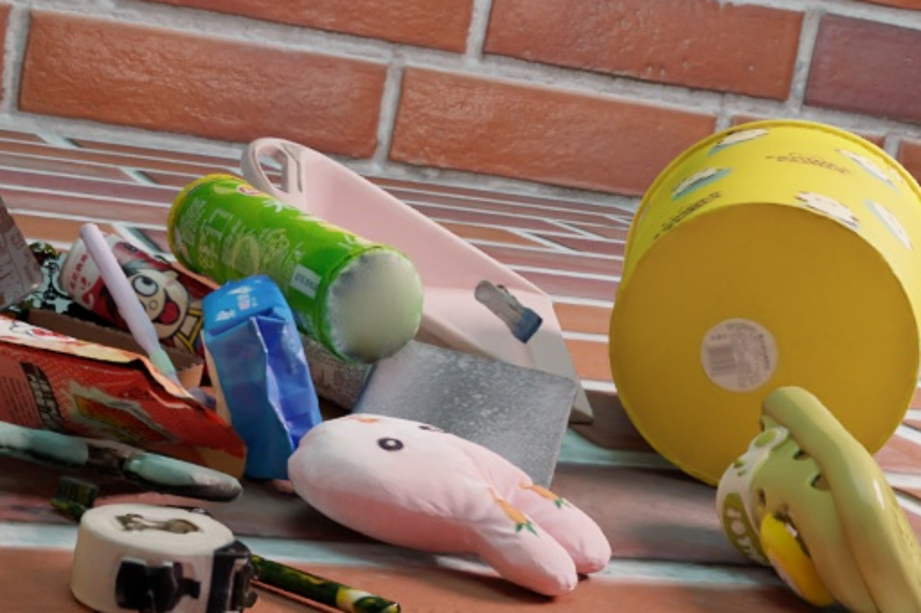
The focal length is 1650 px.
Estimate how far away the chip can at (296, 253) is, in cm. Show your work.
Edge pixels: (169, 212), (420, 327)
Actual size parallel to the image plane ~ 17.1 cm
Apparent size = sqrt((420 - 169)**2 + (327 - 212)**2) = 276 px
Depth = focal length * actual size / apparent size = 1650 * 17.1 / 276 = 102.2 cm
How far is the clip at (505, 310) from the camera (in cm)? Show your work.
Edge pixels: (478, 282), (535, 334)
Actual size parallel to the image plane ~ 5.5 cm
Apparent size = sqrt((535 - 478)**2 + (334 - 282)**2) = 77 px
Depth = focal length * actual size / apparent size = 1650 * 5.5 / 77 = 117.9 cm
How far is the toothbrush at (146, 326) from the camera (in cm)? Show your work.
Edge pixels: (79, 228), (214, 409)
Actual size parallel to the image plane ~ 13.8 cm
Apparent size = sqrt((214 - 79)**2 + (409 - 228)**2) = 226 px
Depth = focal length * actual size / apparent size = 1650 * 13.8 / 226 = 100.8 cm
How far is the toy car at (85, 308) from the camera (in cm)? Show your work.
Edge pixels: (32, 256), (172, 272)
Actual size parallel to the image plane ~ 10.0 cm
Apparent size = sqrt((172 - 32)**2 + (272 - 256)**2) = 141 px
Depth = focal length * actual size / apparent size = 1650 * 10.0 / 141 = 117.0 cm
